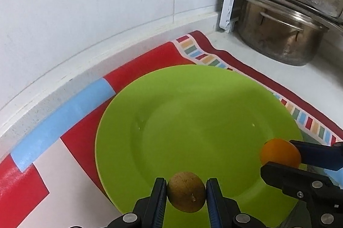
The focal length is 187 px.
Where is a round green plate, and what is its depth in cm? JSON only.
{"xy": [188, 112], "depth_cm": 20.9}
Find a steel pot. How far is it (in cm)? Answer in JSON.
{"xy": [276, 27], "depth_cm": 26.1}
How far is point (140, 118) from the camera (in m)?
0.193
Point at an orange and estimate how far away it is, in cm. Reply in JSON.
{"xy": [279, 153], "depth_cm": 12.7}
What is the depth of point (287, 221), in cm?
14.7
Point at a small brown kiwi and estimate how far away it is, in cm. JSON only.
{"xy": [185, 196], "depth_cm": 10.6}
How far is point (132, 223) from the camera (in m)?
0.072
